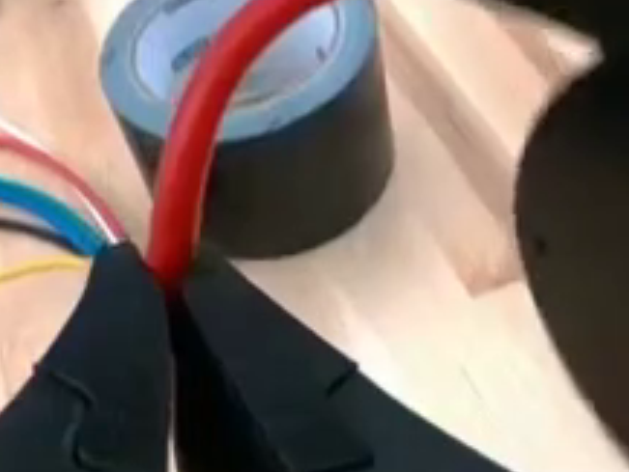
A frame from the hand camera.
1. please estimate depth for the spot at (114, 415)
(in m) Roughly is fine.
0.07m.
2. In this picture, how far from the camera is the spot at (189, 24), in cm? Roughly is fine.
38cm.
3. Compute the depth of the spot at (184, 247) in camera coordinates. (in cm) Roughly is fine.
10cm.
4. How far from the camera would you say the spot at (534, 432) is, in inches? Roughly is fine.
13in.
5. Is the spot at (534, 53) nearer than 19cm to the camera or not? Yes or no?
No.
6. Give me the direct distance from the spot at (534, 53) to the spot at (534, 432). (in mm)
171mm.
